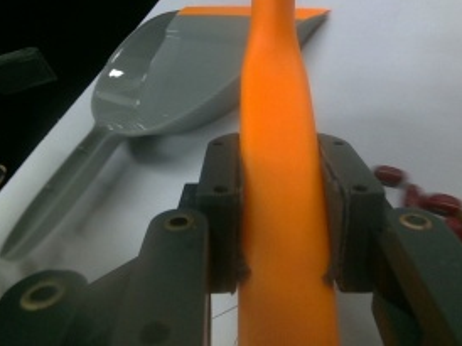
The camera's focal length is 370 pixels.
1. How long is the handle at (49, 206) from one end to the other?
a. 7 inches
b. 4 inches
b. 4 inches
2. Camera distance of the handle at (49, 206)?
a. 9 inches
b. 20 inches
c. 14 inches
d. 29 inches
a. 9 inches
